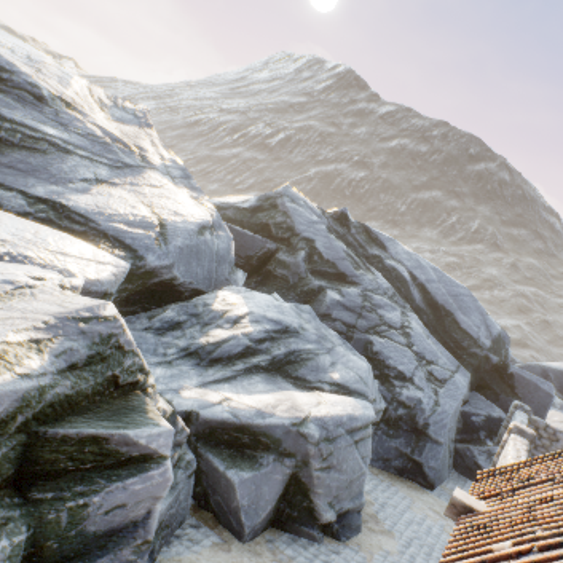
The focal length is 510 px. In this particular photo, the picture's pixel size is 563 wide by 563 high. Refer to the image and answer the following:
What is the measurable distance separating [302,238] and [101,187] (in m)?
8.27

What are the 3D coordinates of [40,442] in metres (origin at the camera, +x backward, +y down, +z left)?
(-5.03, 1.46, 2.12)

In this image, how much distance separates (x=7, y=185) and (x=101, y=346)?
6.97m

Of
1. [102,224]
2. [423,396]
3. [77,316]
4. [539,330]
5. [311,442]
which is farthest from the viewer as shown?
[539,330]

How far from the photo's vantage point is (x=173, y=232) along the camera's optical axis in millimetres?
12953

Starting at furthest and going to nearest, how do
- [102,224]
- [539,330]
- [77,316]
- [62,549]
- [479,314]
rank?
[539,330]
[479,314]
[102,224]
[77,316]
[62,549]

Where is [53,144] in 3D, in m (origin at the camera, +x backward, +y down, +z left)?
(-13.50, -3.37, 5.45)

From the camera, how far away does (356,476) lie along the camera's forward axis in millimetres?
10830

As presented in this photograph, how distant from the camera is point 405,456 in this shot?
15.3 metres

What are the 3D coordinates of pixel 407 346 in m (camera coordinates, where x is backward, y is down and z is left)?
(-17.35, 2.29, -4.46)

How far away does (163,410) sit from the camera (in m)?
7.76

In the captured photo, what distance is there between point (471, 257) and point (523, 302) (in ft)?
45.0

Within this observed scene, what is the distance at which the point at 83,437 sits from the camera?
5234 mm

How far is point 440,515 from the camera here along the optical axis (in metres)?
13.6

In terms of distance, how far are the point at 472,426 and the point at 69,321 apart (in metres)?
16.9

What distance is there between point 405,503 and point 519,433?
360 cm

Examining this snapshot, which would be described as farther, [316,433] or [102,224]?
[102,224]

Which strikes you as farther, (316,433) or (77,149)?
(77,149)

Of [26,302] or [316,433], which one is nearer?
[26,302]

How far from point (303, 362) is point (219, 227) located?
4938 millimetres

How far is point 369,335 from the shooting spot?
17.0 m

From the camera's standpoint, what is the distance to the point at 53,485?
5.15 m

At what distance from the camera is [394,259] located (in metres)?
21.6
